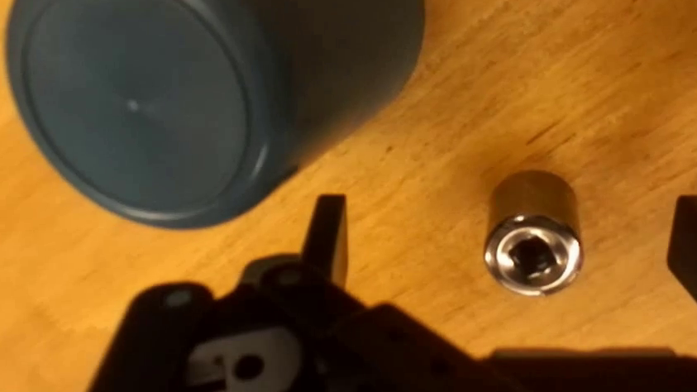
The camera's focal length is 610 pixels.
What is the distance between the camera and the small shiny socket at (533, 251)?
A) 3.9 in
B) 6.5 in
B
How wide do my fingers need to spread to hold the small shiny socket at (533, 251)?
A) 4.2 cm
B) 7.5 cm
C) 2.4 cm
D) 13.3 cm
C
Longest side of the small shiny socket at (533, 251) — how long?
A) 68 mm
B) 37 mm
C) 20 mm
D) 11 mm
B
